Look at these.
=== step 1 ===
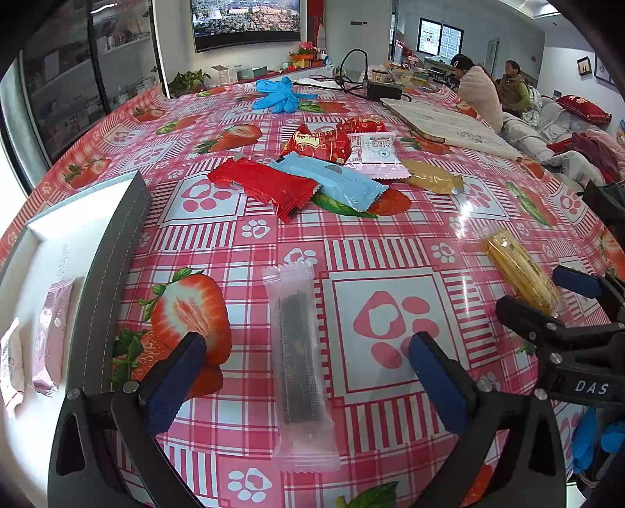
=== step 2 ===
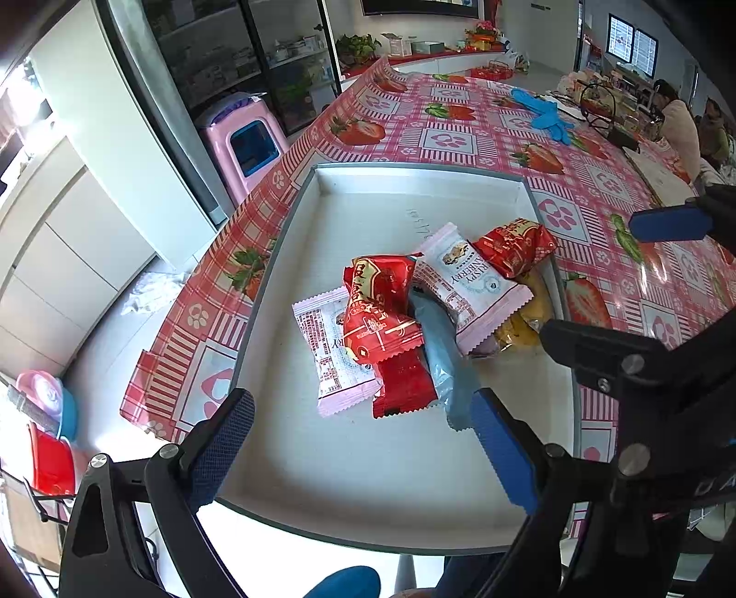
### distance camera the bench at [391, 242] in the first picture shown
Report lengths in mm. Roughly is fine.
Roughly 149 millimetres

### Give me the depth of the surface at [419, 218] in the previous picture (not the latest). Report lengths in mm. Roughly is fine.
Roughly 164 millimetres

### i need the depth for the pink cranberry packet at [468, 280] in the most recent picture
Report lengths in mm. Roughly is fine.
Roughly 156 millimetres

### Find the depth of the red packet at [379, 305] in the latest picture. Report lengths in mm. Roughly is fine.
Roughly 132 millimetres

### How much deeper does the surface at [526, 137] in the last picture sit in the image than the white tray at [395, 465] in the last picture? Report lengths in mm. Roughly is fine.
Roughly 155 millimetres

